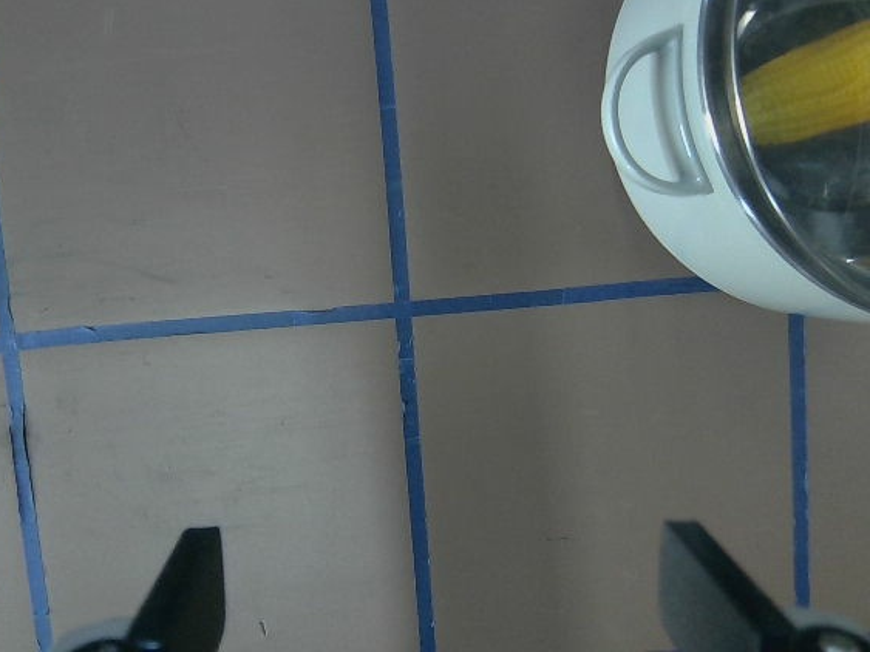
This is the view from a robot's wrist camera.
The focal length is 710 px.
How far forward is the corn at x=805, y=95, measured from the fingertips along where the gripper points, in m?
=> The corn at x=805, y=95 is 0.195 metres ahead.
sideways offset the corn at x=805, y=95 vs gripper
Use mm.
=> I'd say 192 millimetres right.
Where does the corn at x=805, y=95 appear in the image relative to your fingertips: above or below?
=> The corn at x=805, y=95 appears above the fingertips in the image.
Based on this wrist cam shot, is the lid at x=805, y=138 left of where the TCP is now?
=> No
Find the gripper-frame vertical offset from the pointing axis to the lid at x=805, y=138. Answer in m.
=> Go 0.109 metres up.
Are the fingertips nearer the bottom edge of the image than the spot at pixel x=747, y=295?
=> Yes.
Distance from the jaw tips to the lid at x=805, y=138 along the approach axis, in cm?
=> About 20.8 centimetres along the axis.
